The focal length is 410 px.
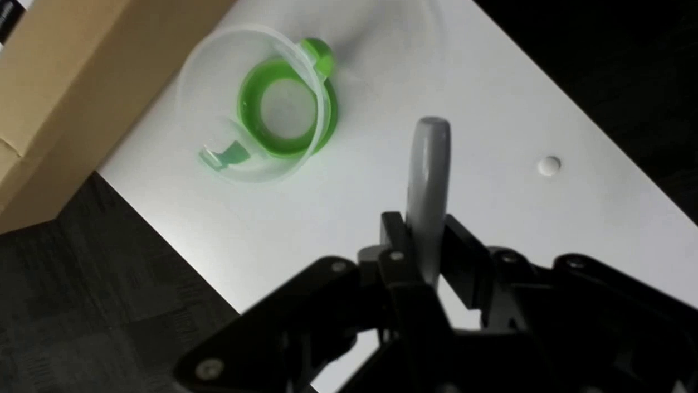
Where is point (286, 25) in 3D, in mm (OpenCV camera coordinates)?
(-45, -122, 293)

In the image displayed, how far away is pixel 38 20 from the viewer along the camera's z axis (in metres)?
0.237

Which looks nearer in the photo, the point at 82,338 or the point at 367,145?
the point at 367,145

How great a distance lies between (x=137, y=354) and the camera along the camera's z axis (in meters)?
1.173

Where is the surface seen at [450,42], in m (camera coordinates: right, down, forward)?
(0.068, -0.104, 0.275)

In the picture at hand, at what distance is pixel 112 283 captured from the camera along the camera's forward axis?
45.00 inches

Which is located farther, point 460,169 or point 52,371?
point 52,371

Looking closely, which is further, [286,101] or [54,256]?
[54,256]

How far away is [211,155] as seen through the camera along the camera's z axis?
0.264 m

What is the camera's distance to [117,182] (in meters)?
0.344

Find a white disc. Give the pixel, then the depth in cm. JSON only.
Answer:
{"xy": [549, 166], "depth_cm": 27.7}

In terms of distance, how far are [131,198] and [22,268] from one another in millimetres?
1166

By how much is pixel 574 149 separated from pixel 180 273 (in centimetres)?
104.5

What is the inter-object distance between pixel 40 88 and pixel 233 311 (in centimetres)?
92.3

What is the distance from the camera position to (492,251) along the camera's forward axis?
0.132m

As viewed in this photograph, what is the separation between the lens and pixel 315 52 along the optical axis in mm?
238

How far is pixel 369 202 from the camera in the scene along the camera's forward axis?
30.9 centimetres

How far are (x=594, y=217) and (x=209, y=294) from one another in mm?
1001
